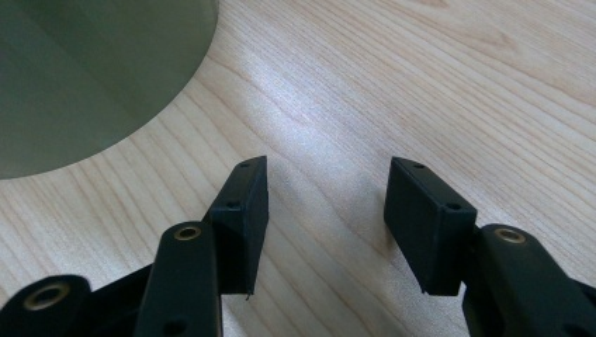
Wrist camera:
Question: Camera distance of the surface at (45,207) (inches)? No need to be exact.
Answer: 4 inches

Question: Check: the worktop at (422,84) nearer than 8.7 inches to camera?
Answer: Yes

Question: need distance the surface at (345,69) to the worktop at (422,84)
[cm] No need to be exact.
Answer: 3 centimetres

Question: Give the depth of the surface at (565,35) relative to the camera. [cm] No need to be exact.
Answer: 14 centimetres

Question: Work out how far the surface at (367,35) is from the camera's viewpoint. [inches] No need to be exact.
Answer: 6 inches

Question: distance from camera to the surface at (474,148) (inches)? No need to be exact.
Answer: 5 inches

